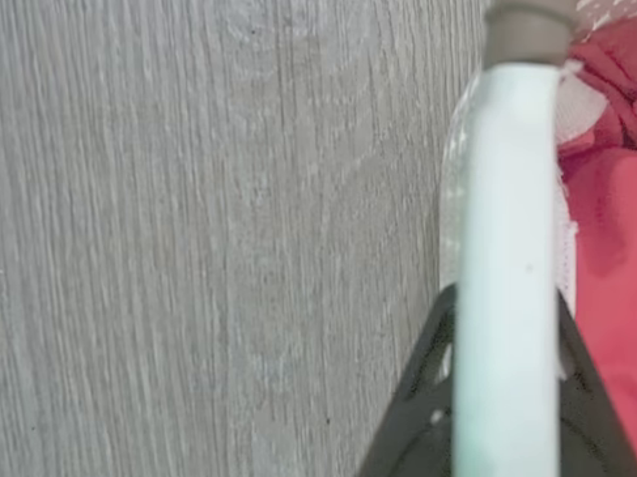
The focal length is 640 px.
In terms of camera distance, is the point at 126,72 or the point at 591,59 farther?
the point at 126,72

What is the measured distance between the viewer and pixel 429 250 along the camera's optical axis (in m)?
0.23

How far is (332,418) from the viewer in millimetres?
240

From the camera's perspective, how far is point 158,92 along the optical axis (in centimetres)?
23.1

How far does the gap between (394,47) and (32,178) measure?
0.12 m

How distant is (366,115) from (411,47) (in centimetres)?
2.9

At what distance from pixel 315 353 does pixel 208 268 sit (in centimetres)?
4.6

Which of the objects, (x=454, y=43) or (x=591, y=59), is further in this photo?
(x=454, y=43)

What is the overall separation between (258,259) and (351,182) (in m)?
0.04

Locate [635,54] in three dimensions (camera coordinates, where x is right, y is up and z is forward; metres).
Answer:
(0.090, 0.055, 0.170)

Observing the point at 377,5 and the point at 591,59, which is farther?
the point at 377,5

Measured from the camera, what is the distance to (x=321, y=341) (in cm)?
23.8

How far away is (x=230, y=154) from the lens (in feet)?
0.76

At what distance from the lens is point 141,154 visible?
0.764 ft

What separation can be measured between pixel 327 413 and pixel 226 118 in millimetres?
109

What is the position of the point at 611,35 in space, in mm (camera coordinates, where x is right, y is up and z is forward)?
(84, 61, 174)

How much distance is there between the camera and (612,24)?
0.17 metres

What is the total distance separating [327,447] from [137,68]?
144 millimetres

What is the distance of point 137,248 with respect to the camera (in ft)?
0.77

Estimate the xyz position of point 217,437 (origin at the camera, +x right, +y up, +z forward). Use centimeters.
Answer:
(-3.2, -6.8, 24.1)

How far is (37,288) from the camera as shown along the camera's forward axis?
0.777 ft
